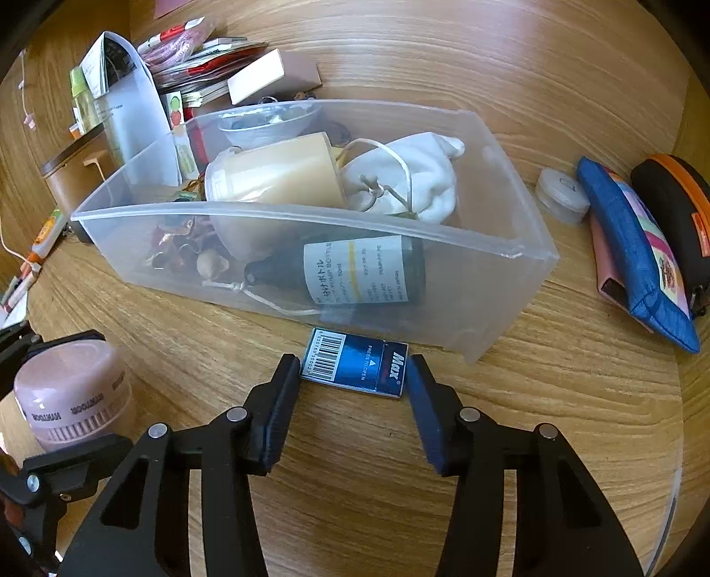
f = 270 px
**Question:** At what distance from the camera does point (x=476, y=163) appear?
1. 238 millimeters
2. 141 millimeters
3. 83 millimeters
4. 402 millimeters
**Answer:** 2. 141 millimeters

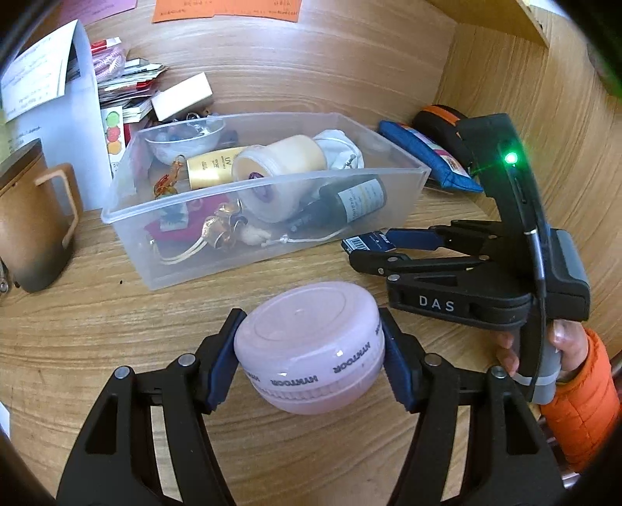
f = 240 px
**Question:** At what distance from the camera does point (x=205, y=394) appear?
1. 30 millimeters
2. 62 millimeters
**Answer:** 2. 62 millimeters

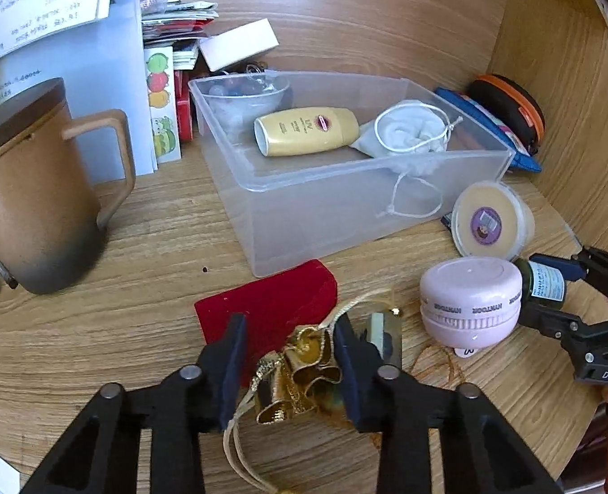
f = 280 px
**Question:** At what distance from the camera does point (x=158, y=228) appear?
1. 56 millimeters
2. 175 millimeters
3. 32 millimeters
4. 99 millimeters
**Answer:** 2. 175 millimeters

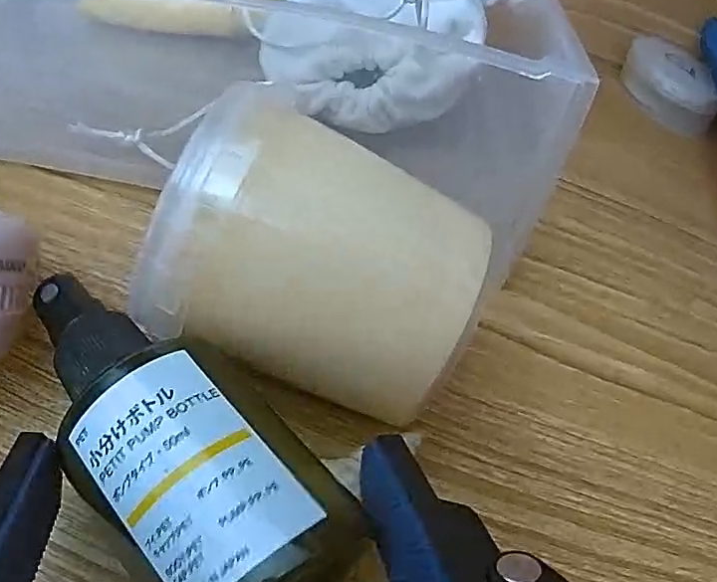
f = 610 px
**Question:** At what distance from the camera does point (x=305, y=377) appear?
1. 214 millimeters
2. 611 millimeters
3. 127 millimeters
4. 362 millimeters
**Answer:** 3. 127 millimeters

